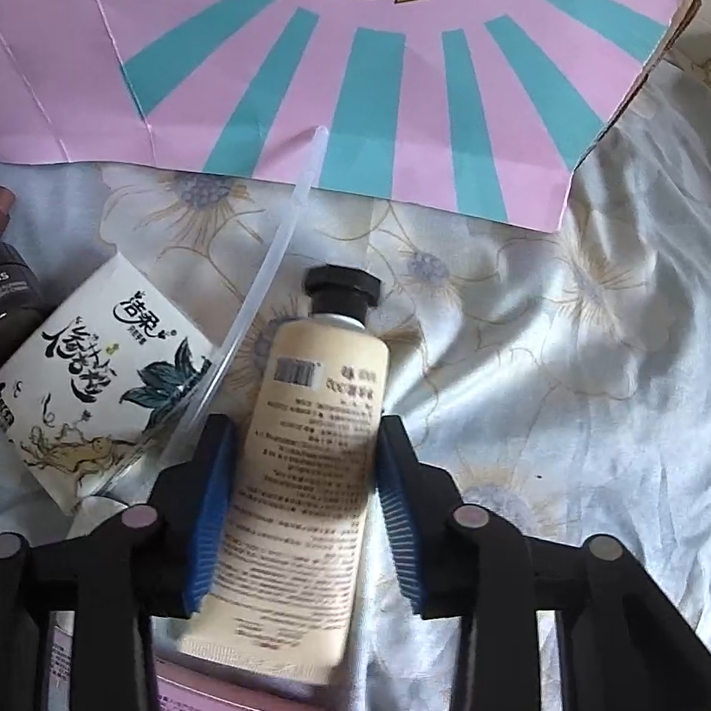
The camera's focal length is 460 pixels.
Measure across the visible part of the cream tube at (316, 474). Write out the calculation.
Real size ≈ 3.1 cm
Endpoints: (242, 452), (369, 491)
Size in the image = √((369 − 242)² + (491 − 452)²) = 133 px
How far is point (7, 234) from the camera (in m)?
0.144
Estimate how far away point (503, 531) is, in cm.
6.9
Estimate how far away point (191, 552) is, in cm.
6.9
